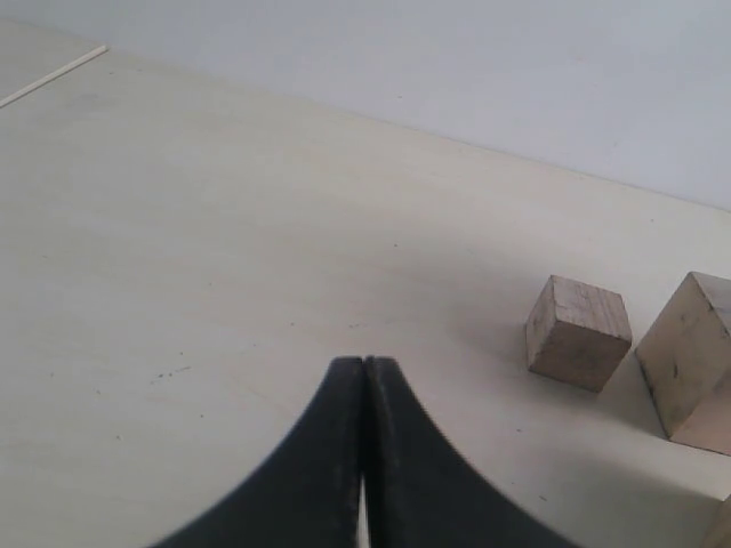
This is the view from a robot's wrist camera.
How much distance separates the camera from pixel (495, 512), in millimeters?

66 mm

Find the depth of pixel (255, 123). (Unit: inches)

23.7 in

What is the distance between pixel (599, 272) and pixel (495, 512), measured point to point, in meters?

0.461 m

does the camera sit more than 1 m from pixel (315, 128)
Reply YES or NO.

NO

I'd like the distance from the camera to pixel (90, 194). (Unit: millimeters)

444 mm

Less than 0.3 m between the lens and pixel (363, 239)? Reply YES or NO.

NO

